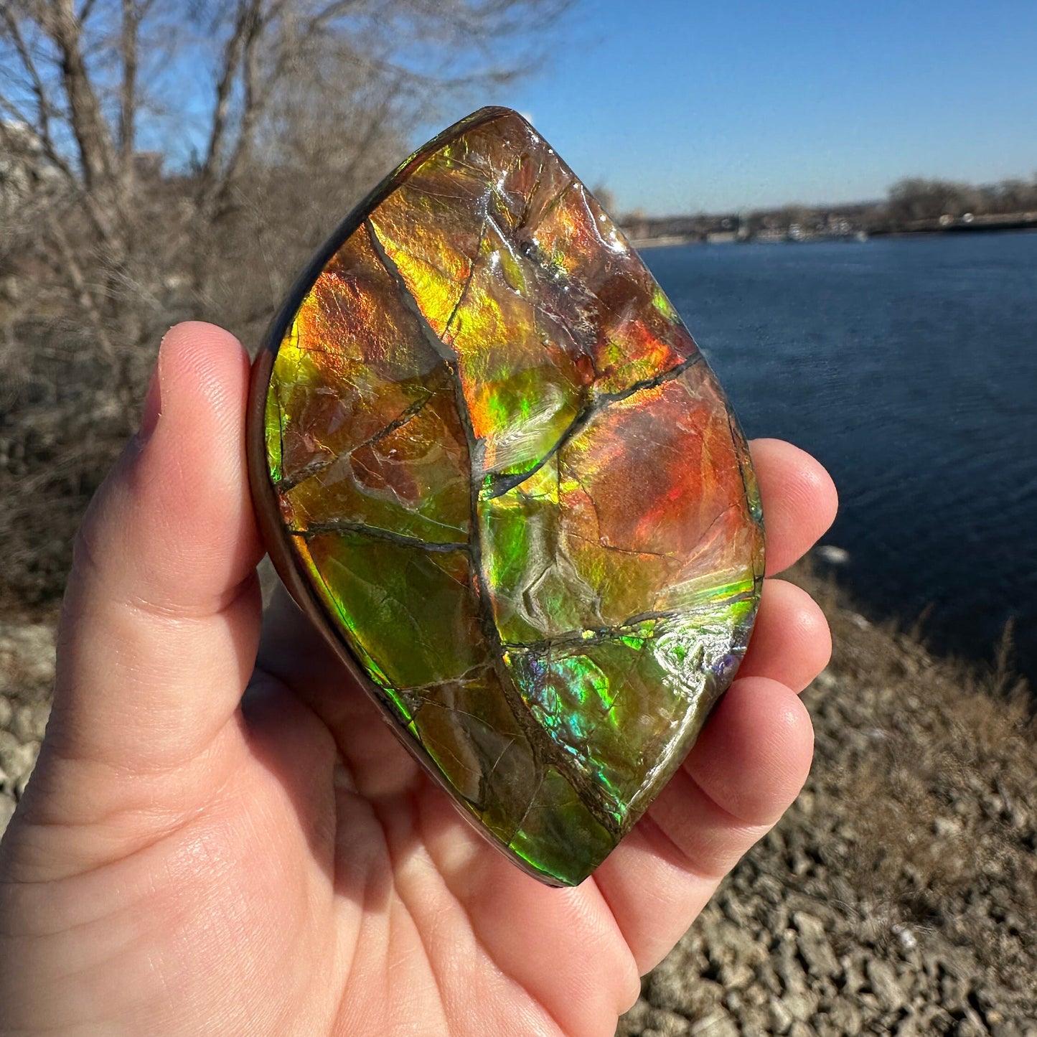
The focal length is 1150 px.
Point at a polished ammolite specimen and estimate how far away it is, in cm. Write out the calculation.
Position in the image: (512, 493)
Edges: (428, 146), (599, 861)
Size in pixels = √((599 − 428)² + (861 − 146)²) = 735 px
Physical size ≈ 10.3 cm
Depth = focal length × physical size / size in pixels = 1150 × 10.3 / 735 = 16.1 cm
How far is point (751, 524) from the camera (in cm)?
17.6
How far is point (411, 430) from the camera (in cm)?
15.6
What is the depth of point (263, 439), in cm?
15.4
